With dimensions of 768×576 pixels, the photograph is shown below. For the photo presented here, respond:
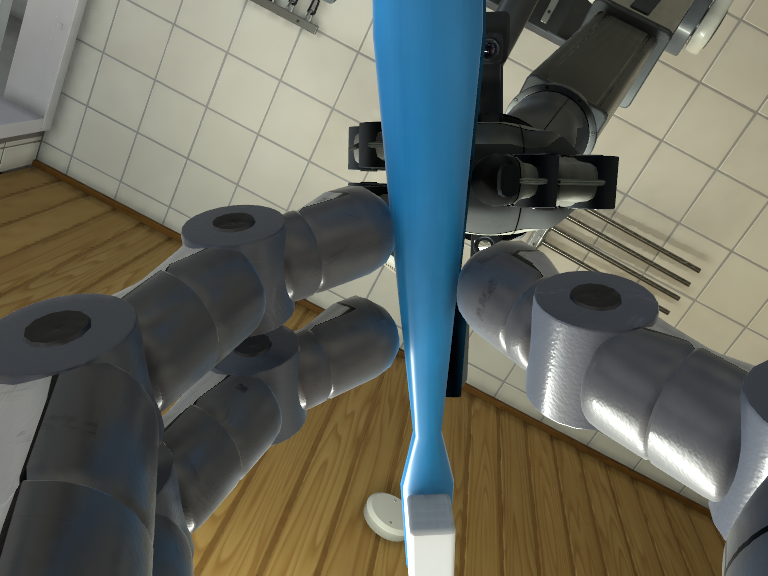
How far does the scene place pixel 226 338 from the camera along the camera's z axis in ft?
0.305

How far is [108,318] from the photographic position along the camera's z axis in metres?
0.079

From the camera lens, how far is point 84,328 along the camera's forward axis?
0.077 meters

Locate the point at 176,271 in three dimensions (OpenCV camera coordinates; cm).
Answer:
(-2.8, -0.2, 9.0)

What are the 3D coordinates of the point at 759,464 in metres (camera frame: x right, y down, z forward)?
(0.044, 0.021, 0.078)

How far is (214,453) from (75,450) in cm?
3.9

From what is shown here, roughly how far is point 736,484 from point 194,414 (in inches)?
2.90

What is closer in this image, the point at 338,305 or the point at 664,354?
the point at 664,354

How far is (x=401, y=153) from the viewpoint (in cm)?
10.8

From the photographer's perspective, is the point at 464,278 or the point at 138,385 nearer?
the point at 138,385

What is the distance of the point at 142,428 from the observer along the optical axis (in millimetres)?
70

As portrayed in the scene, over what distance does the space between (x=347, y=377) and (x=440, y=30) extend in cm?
6.1

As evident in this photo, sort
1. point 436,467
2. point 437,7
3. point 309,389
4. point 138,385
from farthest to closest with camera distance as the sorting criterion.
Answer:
1. point 436,467
2. point 309,389
3. point 437,7
4. point 138,385

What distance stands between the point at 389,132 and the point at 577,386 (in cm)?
4.9

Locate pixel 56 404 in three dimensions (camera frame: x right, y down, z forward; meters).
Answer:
(-0.032, 0.011, 0.065)

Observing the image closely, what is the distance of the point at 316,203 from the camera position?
0.115 meters

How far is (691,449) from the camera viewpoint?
84 mm

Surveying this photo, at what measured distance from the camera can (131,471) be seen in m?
0.063

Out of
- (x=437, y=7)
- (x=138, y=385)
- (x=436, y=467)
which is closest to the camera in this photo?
(x=138, y=385)

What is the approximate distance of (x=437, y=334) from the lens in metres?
0.126

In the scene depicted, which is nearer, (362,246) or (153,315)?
(153,315)

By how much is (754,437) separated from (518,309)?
39 mm
